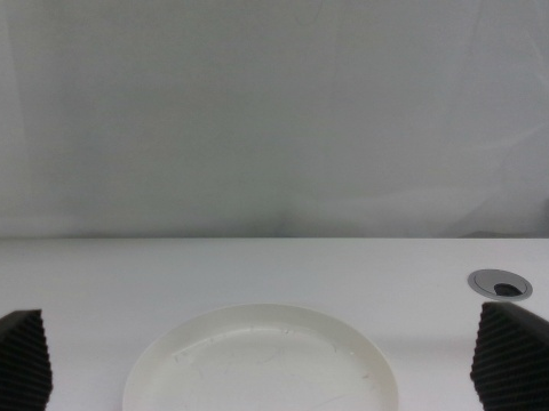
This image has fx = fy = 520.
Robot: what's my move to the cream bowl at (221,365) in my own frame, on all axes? 23 mm to the left, 175 mm down and 225 mm forward
